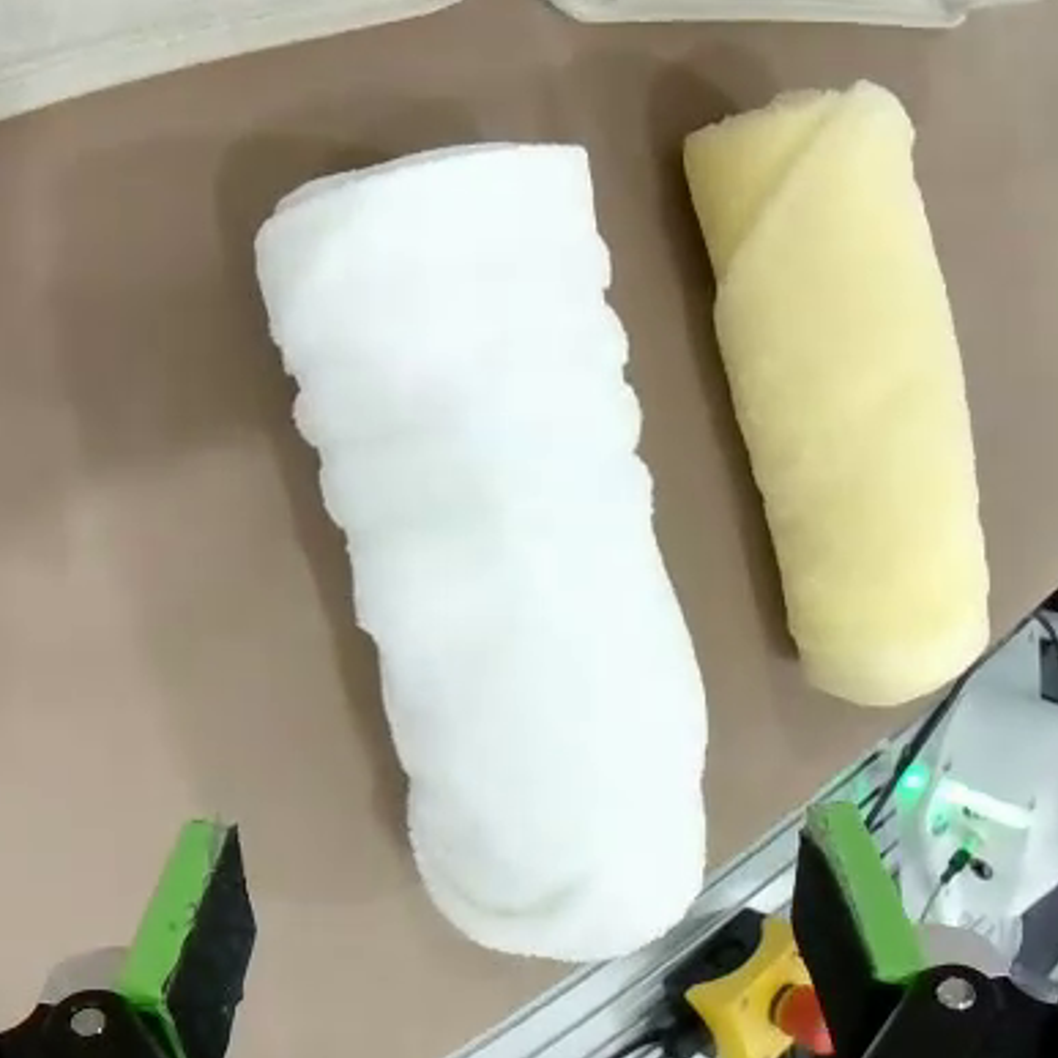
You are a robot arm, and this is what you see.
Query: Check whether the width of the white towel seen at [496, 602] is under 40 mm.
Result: no
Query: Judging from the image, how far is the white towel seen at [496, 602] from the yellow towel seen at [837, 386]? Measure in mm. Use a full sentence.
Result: The Euclidean distance from the white towel seen at [496, 602] to the yellow towel seen at [837, 386] measures 146 mm.
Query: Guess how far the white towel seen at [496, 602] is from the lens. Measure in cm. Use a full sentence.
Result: Seen from the camera, the white towel seen at [496, 602] lies at a depth of 22.6 cm.
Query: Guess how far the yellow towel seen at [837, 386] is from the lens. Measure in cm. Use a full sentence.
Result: In this image, the depth of the yellow towel seen at [837, 386] is roughly 30.0 cm.
